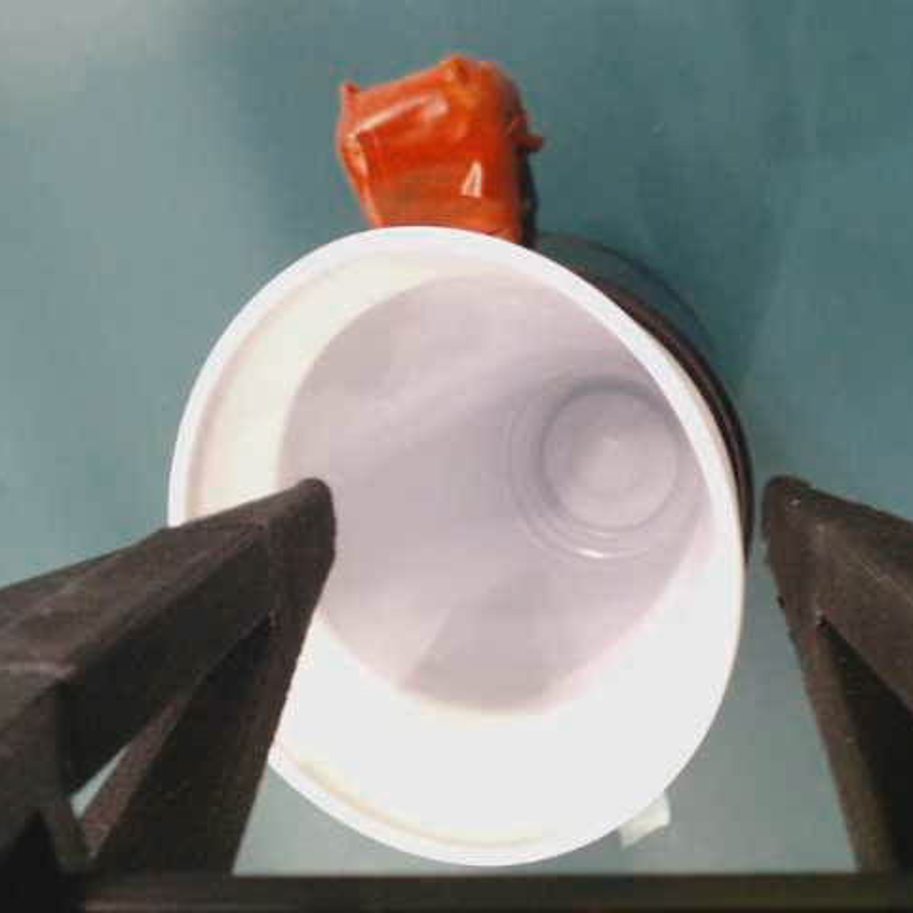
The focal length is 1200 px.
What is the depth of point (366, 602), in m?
0.185
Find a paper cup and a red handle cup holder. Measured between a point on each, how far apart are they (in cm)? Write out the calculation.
Paper cup: pixel (487, 552), depth ≈ 21.0 cm
Red handle cup holder: pixel (436, 143), depth ≈ 15.4 cm
Offset across the image ≈ 5.5 cm
Depth offset = 21.0 - 15.4 = 5.6 cm
Distance = √(offset across the image² + depth offset²) = √(5.5² + 5.6²) = 7.8 cm
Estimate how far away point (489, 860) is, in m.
0.156
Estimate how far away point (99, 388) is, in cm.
23.6
